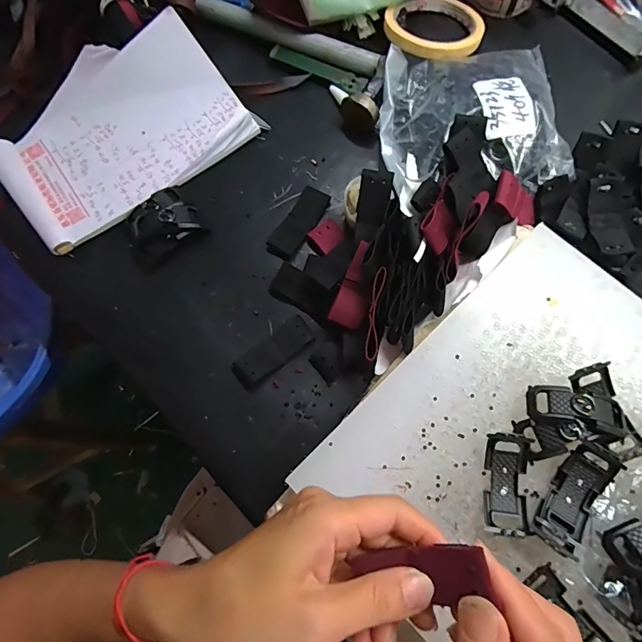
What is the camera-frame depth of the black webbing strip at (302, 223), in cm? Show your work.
Edges: (321, 191), (275, 255)
Physical size across the view ~ 6.9 cm
Apparent size = sqrt((321 - 275)**2 + (255 - 191)**2) = 79 px
Focal length ~ 420 px
Distance = focal length * physical size / apparent size = 420 * 6.9 / 79 = 36.7 cm
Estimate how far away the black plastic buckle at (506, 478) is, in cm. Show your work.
Edges: (508, 433), (506, 535)
Physical size across the view ~ 6.3 cm
Apparent size = sqrt((508 - 506)**2 + (535 - 433)**2) = 102 px
Distance = focal length * physical size / apparent size = 420 * 6.3 / 102 = 25.9 cm
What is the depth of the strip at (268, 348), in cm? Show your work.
Edges: (238, 379), (307, 325)
Physical size across the view ~ 7.1 cm
Apparent size = sqrt((307 - 238)**2 + (379 - 325)**2) = 88 px
Distance = focal length * physical size / apparent size = 420 * 7.1 / 88 = 33.9 cm
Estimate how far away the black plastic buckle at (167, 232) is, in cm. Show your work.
Edges: (132, 253), (195, 208)
Physical size across the view ~ 6.7 cm
Apparent size = sqrt((195 - 132)**2 + (253 - 208)**2) = 77 px
Distance = focal length * physical size / apparent size = 420 * 6.7 / 77 = 36.5 cm
